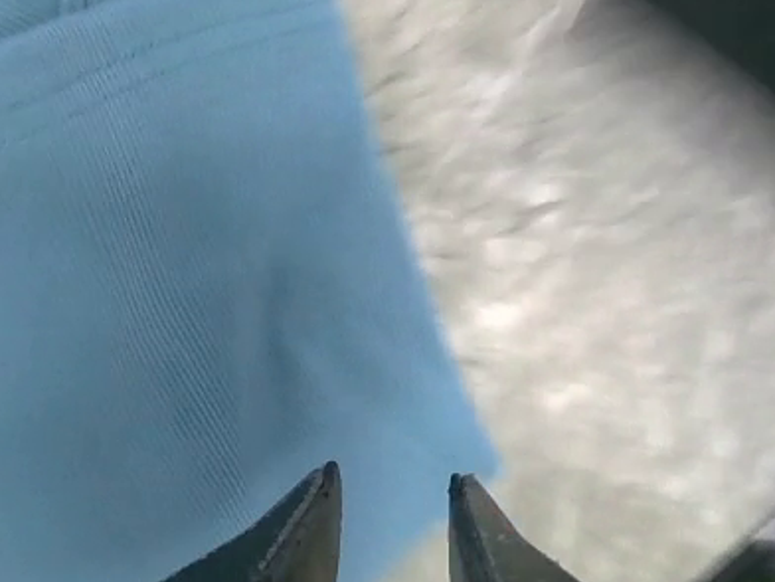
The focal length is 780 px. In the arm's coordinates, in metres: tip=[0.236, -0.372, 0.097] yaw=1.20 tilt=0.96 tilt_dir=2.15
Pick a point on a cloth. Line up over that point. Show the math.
Cloth: at (113, 291)
Where the gripper would land: (210, 423)
Error right in the image ≈ -0.025 m
Error up in the image ≈ 0.036 m
Image right, in the arm's axes = (cos(yaw), sin(yaw)) = (cos(1.20), sin(1.20)) = (0.362, 0.932)
Image up, in the arm's axes = (-sin(yaw), cos(yaw)) = (-0.932, 0.362)
Move = error right * image right + error up * image up = -0.025 * (0.362, 0.932) + 0.036 * (-0.932, 0.362) = (-0.043, -0.010) m
New position = tip + move = (0.236, -0.372) + (-0.043, -0.010) = (0.193, -0.382) m
Length of the move = sqrt((-0.043)^2 + (-0.010)^2) = 0.044 m
Lined up before moving (within 0.02 m)? 0.044 >= 0.02, so no
